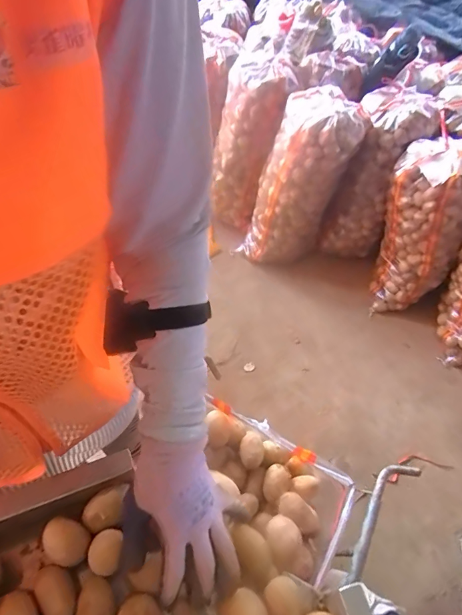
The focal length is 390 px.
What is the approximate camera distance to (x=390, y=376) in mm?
1413

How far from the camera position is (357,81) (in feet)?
4.485

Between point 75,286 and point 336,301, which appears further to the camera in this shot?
point 336,301

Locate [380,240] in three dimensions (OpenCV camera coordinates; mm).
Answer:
(573, -256, 1491)

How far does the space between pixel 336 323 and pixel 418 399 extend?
0.389m

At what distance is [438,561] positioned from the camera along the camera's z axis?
1099mm

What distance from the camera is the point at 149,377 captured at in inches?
15.19

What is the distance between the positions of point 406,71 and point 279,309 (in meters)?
0.913

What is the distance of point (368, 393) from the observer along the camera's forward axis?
136.7 cm

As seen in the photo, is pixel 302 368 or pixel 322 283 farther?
pixel 322 283

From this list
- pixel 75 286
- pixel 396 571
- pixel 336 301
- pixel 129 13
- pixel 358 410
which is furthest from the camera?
pixel 336 301

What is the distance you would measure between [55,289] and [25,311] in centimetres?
2.2

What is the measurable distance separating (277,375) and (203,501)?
0.990 m

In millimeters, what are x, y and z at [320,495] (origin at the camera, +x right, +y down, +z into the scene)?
(152, 318, 661)

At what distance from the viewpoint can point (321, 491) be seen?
664mm

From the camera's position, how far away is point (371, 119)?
4.247 ft

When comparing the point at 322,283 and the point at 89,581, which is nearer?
the point at 89,581

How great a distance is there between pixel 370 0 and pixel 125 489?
1.928m

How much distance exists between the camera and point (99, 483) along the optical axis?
42.5 cm

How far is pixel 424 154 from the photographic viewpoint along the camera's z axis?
122.2cm

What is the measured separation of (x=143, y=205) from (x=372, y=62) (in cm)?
149.7

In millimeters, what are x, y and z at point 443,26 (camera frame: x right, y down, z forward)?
(837, -1107, 1536)

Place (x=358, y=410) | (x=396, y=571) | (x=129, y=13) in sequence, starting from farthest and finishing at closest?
(x=358, y=410) > (x=396, y=571) > (x=129, y=13)
